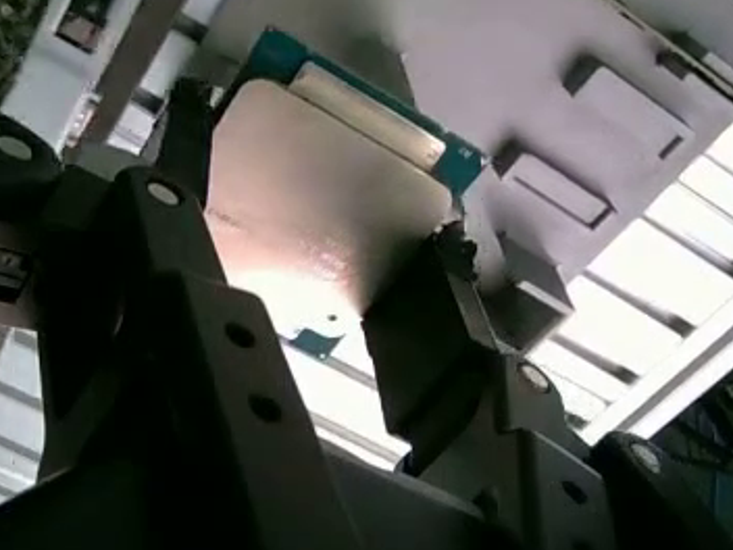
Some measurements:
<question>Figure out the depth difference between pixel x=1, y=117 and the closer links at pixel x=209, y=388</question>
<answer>3.0cm</answer>
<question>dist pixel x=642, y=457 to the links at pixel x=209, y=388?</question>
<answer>6.5cm</answer>
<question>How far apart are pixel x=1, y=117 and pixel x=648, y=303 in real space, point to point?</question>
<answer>40.1cm</answer>
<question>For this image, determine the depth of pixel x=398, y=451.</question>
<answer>50.1cm</answer>
